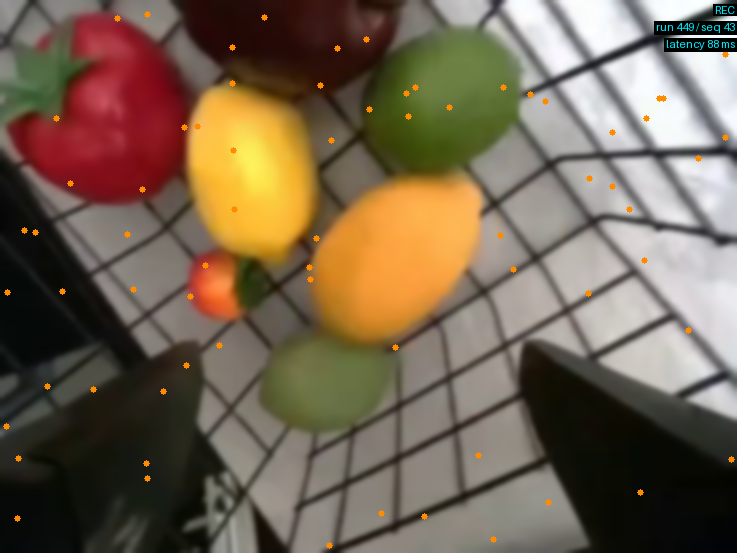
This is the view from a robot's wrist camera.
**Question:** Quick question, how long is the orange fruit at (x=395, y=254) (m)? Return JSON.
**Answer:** {"answer_m": 0.078}

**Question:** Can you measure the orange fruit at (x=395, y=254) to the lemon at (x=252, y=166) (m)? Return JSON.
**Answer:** {"answer_m": 0.060}

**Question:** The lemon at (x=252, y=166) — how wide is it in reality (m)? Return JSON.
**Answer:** {"answer_m": 0.049}

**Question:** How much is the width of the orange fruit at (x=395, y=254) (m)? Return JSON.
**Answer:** {"answer_m": 0.048}

